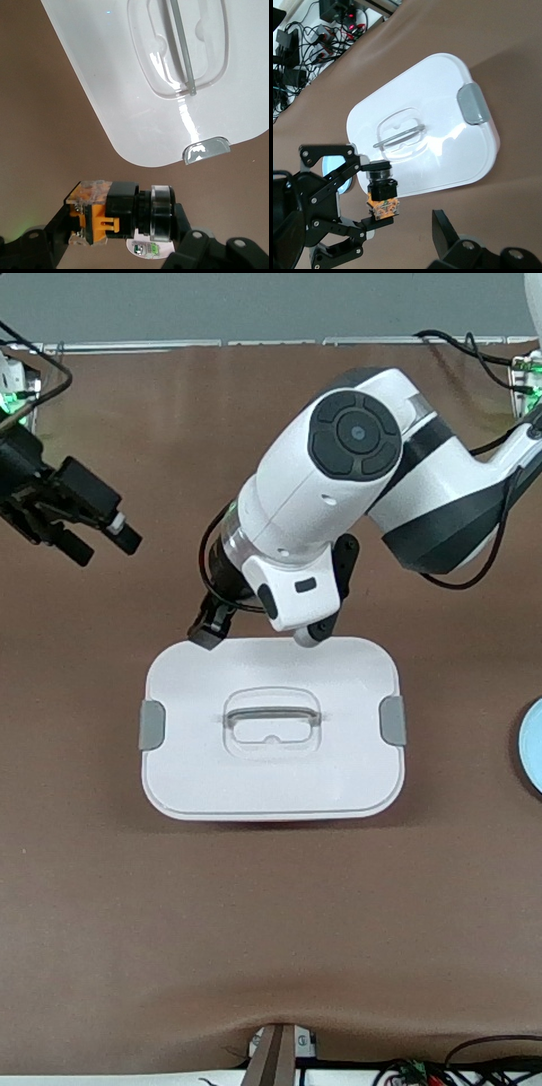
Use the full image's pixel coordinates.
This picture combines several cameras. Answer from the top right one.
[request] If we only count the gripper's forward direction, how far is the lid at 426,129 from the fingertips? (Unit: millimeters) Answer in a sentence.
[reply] Measured along the approach axis, the fingertips are short of the lid at 426,129 by 245 millimeters.
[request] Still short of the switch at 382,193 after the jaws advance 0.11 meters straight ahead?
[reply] no
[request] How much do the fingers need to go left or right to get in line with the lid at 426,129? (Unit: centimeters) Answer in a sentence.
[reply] In the left-right direction, the lid at 426,129 is displaced from the claw by 9.5 centimeters to the right.
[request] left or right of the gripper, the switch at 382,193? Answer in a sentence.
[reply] Aligning the TCP with the switch at 382,193 requires a shift to the right.
